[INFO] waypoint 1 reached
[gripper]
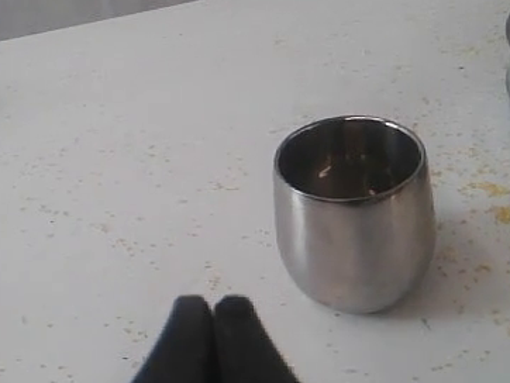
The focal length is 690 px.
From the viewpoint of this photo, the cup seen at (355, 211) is 0.287 m away.
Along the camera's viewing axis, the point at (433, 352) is 0.307 m out.
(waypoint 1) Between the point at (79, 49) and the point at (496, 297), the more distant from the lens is the point at (79, 49).
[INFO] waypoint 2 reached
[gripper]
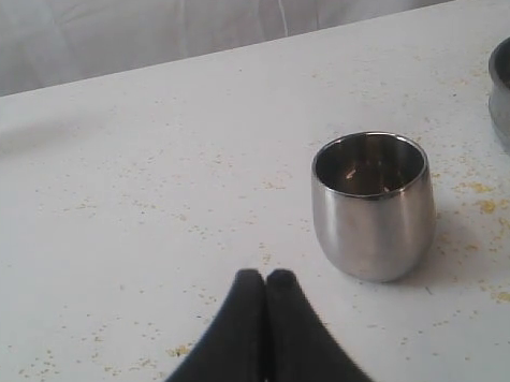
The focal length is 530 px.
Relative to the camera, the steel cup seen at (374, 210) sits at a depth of 0.284 m.
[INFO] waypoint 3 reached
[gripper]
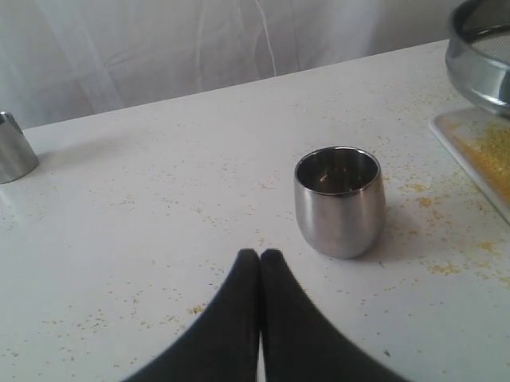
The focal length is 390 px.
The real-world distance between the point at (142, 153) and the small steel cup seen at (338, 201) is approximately 0.349 m.
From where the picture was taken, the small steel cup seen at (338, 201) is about 0.282 m away.
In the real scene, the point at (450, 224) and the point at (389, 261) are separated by 0.069 m, point to point.
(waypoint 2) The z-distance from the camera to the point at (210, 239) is 0.386 m.
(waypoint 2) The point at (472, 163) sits 0.407 m from the camera.
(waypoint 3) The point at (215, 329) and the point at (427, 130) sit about 0.454 m from each other.
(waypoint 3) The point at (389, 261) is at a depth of 0.311 m.
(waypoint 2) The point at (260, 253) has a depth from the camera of 0.364 m.
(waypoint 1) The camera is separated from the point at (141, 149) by 0.476 m.
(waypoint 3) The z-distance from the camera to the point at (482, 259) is 0.299 m.
